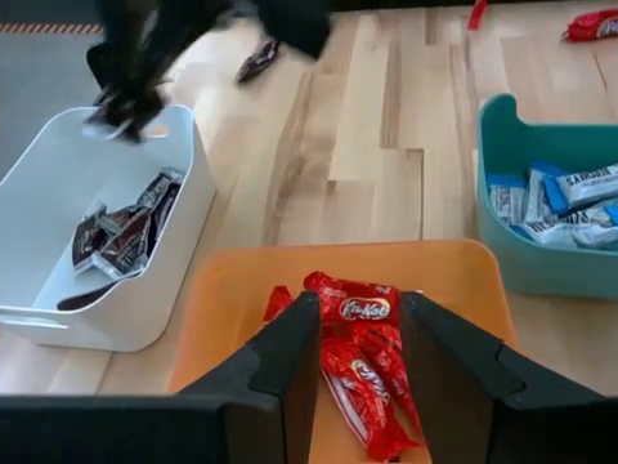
Suppose the gripper picks items starting from the bottom of the frame and working up. Which of the red-wrapped candy near x=354, y=300 or the red candy near x=361, y=393 does it pick second?
[A] the red-wrapped candy
[B] the red candy
A
If rows were numbered upward starting from the bottom edge, which of the red candy near x=361, y=393 or the red-wrapped candy near x=354, y=300 would be in a higher-numbered row?
[A] the red-wrapped candy
[B] the red candy
A
A puck slides from the orange tray near x=443, y=268 horizontally toward the right border of the image. Will it go over the image's central vertical line?
[A] no
[B] yes
A
If the camera had to dodge the orange tray near x=443, y=268, which way should it dodge, left or right?
[A] right
[B] left
B
